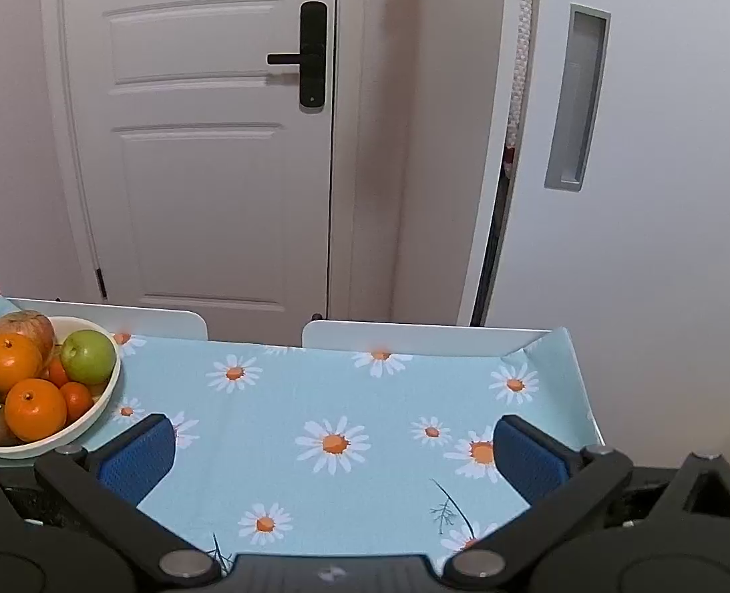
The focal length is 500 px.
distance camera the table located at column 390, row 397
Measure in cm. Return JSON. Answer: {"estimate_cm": 47.8}
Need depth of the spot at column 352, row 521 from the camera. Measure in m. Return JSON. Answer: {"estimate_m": 0.358}
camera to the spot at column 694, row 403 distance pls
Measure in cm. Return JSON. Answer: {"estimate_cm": 71.8}
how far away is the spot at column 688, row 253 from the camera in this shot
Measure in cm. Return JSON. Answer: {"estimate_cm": 55.4}
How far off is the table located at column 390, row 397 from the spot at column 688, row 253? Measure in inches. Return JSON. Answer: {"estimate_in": 17.3}
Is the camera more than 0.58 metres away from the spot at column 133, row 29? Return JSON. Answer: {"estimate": true}
